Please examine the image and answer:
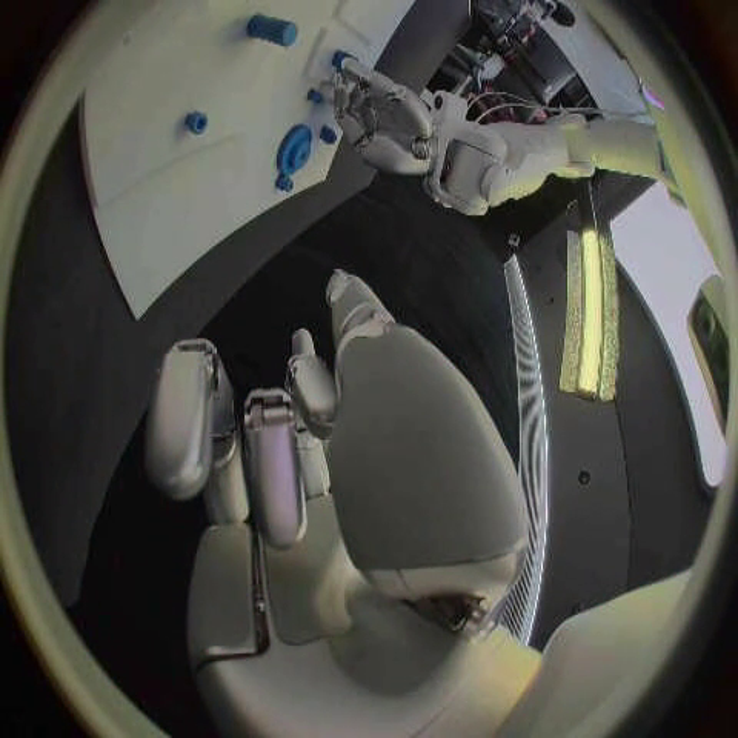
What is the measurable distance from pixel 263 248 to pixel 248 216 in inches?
4.41

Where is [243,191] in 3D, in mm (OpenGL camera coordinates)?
(-142, 170, -189)

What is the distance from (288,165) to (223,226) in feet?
0.351

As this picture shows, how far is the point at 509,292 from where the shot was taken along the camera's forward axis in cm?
211.3

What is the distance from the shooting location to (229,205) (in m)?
0.184

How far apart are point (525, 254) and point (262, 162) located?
3.238 metres

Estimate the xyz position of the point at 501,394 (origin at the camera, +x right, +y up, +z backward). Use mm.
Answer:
(991, -145, -1288)

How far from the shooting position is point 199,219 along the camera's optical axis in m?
0.152

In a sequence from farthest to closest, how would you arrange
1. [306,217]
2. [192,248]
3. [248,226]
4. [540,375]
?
[540,375]
[306,217]
[248,226]
[192,248]

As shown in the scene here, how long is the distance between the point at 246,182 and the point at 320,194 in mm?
268

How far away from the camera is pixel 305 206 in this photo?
0.380 metres

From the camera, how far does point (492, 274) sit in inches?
79.07

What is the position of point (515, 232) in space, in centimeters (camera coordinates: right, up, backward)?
(217.1, 155.1, -224.3)

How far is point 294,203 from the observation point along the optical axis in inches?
13.07

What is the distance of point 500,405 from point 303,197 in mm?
1462

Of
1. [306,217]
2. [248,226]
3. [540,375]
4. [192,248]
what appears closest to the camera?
[192,248]

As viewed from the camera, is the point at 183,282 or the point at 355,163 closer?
the point at 183,282

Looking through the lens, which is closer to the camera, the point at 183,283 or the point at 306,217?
the point at 183,283

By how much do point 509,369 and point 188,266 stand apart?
1.912 m

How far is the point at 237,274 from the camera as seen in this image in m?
0.301

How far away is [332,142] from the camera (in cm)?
24.9

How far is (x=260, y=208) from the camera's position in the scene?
0.795 ft

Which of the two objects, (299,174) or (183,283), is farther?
(299,174)
